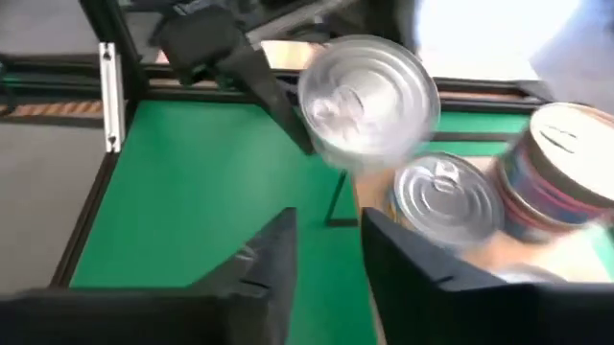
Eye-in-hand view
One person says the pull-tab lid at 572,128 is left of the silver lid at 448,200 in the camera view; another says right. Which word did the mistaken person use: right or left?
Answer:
Left.
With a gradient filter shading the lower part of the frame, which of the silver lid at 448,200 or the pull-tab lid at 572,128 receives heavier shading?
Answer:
The silver lid.
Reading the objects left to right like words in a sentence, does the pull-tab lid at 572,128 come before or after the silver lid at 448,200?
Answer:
After.
